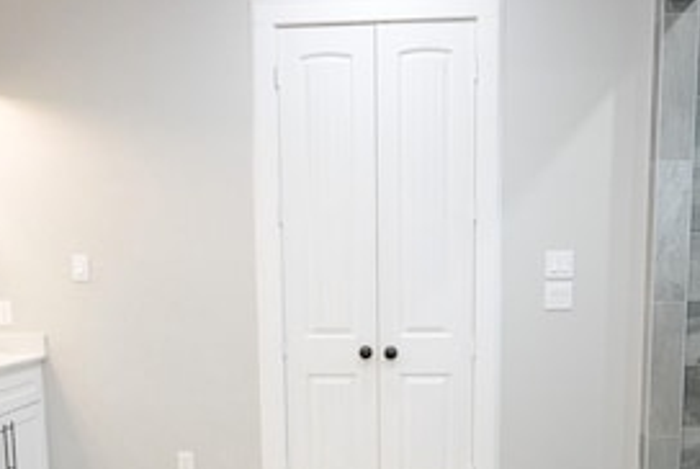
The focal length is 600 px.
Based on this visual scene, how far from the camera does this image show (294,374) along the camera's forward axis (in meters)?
2.83

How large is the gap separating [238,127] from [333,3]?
687mm

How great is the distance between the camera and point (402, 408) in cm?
275

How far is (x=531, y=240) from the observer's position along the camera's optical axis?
8.91 ft

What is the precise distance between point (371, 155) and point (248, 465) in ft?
5.21

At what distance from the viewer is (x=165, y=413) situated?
2.89 metres

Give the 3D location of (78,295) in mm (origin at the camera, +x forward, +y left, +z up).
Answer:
(2976, 1318, -328)

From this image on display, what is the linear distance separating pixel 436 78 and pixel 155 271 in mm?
1580

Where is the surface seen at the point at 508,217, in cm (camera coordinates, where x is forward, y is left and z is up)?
(273, -72, 5)

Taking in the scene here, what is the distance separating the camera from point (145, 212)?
116 inches

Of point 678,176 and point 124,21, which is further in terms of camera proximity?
point 124,21

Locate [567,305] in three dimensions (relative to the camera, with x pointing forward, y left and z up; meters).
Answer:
(2.67, -0.99, -0.34)

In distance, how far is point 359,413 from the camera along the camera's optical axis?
2.77 metres

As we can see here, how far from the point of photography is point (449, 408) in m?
2.72

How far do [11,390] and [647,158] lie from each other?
2980 mm

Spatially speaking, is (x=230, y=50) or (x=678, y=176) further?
(x=230, y=50)

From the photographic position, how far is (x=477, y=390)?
2688 mm

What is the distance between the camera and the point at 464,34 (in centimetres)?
283

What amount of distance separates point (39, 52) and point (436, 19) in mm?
1850

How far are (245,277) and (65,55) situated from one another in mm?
1329
